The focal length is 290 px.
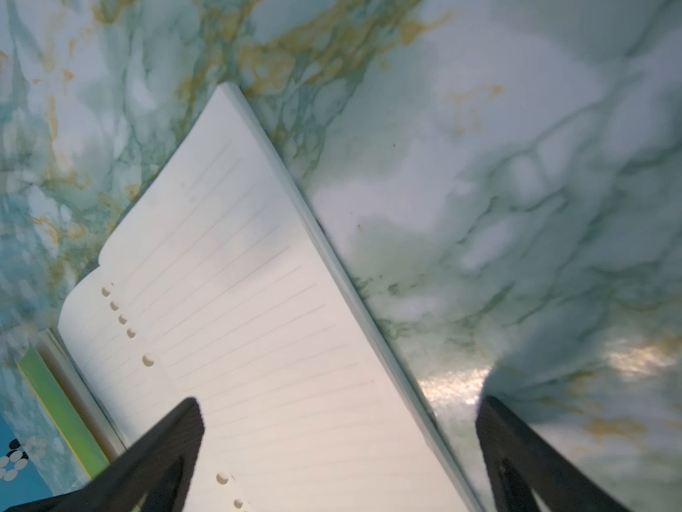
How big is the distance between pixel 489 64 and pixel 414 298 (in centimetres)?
6.5

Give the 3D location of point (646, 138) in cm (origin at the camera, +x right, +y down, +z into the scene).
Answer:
(6.8, -2.4, 6.6)

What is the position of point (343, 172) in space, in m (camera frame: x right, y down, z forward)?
(0.001, -0.026, 0.094)

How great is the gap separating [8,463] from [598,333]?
0.933 meters

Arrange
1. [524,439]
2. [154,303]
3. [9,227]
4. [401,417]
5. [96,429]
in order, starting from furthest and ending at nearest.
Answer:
[96,429] → [9,227] → [154,303] → [401,417] → [524,439]

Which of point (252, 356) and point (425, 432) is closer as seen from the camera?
point (425, 432)

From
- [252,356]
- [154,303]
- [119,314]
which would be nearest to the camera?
[252,356]

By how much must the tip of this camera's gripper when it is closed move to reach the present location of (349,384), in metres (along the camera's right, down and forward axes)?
(0.007, 0.000, 0.023)

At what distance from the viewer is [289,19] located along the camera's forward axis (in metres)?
0.087

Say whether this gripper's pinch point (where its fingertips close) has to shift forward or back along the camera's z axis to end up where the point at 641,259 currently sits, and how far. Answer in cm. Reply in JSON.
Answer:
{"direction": "back", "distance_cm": 2.3}

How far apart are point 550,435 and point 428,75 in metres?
0.109

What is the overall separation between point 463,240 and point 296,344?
78 millimetres

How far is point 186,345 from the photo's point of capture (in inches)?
6.22

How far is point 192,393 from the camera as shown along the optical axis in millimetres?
171

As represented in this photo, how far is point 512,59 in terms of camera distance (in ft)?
0.231

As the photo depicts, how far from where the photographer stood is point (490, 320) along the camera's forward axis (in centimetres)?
9.1

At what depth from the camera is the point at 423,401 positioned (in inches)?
4.29

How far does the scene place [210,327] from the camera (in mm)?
144

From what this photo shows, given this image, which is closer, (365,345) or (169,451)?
(169,451)

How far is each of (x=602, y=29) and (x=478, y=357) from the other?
3.30 inches

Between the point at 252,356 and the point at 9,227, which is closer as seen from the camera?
the point at 252,356

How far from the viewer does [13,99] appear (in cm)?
16.2

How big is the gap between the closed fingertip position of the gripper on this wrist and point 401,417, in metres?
0.034

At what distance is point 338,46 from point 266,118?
3.3 centimetres

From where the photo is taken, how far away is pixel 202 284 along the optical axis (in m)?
0.138

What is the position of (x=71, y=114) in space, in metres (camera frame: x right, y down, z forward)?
(-0.144, -0.070, 0.144)

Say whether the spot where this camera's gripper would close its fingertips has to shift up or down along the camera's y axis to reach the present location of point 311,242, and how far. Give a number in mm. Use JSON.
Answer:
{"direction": "up", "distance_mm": 54}
